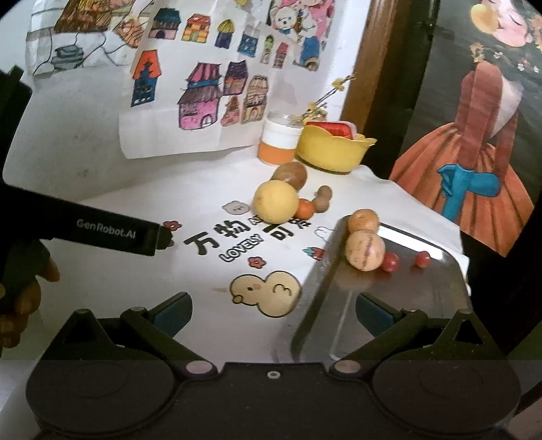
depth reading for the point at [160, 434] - 3.3 centimeters
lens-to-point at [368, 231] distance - 28.7 centimeters
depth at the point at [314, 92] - 61.9 centimeters
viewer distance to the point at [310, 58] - 51.6 centimeters
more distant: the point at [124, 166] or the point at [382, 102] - the point at [382, 102]
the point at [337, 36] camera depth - 54.9 centimeters
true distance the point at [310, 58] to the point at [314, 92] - 11.5 centimeters
